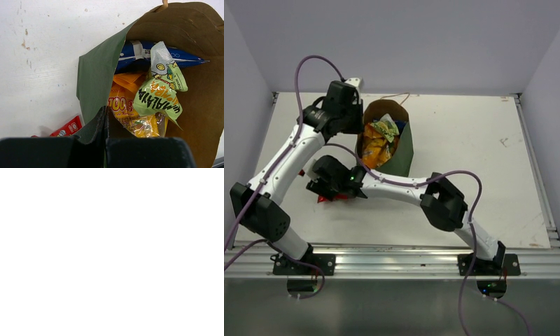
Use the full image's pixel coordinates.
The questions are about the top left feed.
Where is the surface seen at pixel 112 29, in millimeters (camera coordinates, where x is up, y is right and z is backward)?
(158, -4, -382)

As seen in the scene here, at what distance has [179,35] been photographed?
17.5cm

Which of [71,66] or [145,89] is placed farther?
[71,66]

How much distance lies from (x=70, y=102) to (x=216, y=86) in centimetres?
31.7

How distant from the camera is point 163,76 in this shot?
0.149 meters

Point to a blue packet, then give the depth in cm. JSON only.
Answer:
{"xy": [143, 63], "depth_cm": 17.2}

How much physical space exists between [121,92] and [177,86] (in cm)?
6.5

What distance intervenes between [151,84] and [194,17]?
0.081 m

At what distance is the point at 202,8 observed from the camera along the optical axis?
0.126 m

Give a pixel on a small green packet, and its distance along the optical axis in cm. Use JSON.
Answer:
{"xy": [159, 94], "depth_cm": 14.4}

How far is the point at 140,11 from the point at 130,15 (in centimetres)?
3.7

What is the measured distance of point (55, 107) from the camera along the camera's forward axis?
1.175 ft

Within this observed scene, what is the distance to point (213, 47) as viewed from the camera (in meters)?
0.163

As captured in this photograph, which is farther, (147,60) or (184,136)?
(184,136)

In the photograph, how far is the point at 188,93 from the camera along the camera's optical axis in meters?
0.208

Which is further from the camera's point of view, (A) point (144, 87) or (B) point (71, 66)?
(B) point (71, 66)

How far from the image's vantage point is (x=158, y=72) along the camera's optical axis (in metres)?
0.150

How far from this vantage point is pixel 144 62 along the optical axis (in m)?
0.171

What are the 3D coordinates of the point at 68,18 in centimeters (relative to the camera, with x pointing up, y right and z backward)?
(17.5, -12.1, -35.8)

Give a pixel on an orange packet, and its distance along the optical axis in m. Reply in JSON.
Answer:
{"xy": [122, 103], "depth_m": 0.169}
